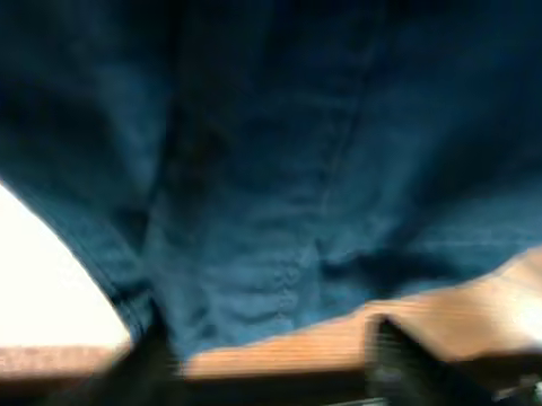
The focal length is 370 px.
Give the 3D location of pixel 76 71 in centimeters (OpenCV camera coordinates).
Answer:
(-3.4, -2.3, 6.4)

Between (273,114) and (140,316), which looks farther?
(140,316)

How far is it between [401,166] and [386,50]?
0.032 metres

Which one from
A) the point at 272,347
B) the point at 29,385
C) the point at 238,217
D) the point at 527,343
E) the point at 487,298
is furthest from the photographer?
the point at 527,343

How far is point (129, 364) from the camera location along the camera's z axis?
0.219ft

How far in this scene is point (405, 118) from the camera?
3.50 inches

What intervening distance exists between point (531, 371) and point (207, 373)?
14.20 inches

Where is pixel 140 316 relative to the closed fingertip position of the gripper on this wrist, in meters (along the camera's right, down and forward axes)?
(-0.039, -0.001, 0.013)

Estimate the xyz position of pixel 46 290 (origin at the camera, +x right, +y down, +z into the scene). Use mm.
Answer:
(-60, 24, 99)

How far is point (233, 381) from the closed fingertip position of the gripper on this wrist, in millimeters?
104

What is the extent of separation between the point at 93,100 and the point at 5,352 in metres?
0.098

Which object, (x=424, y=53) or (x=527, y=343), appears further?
(x=527, y=343)

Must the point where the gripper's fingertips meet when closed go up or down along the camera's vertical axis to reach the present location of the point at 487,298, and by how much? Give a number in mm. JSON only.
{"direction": "down", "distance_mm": 21}

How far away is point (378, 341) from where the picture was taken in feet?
0.301

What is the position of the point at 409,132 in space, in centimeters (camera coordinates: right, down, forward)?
(3.5, -1.8, 9.1)

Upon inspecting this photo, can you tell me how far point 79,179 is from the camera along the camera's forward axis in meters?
0.077

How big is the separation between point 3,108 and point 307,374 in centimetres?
19.0

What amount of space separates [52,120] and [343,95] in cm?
5.8

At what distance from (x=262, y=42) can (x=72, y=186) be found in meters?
0.049

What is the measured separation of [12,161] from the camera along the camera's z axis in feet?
0.229

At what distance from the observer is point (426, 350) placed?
0.074 meters

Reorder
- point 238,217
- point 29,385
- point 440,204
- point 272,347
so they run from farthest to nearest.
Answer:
point 272,347 > point 29,385 > point 440,204 > point 238,217

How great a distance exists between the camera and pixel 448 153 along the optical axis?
100mm

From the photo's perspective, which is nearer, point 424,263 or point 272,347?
point 424,263

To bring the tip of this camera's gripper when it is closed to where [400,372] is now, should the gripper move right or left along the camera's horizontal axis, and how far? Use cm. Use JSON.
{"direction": "right", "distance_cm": 2.7}

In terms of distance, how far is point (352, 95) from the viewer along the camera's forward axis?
8.1 centimetres

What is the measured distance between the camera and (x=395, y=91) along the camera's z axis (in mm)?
84
